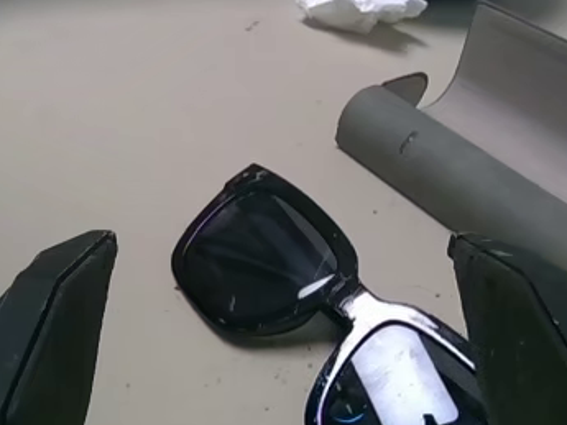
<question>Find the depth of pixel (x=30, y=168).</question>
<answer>0.239 meters</answer>
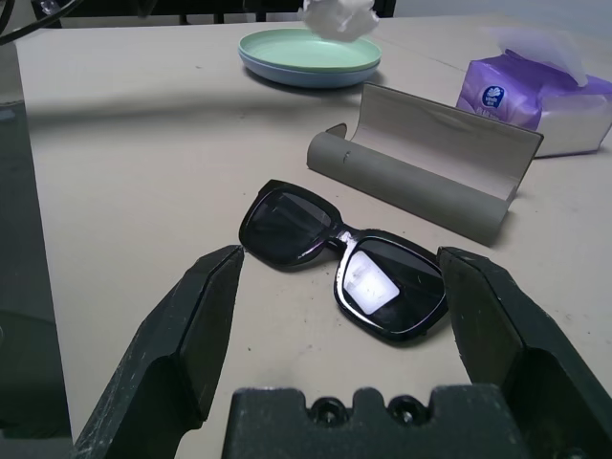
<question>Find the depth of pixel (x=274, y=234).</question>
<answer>0.221 meters</answer>
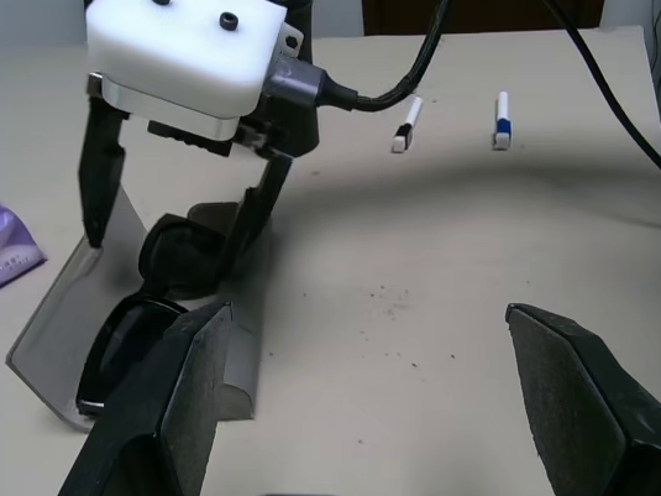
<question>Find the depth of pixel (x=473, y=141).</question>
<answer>0.404 meters</answer>
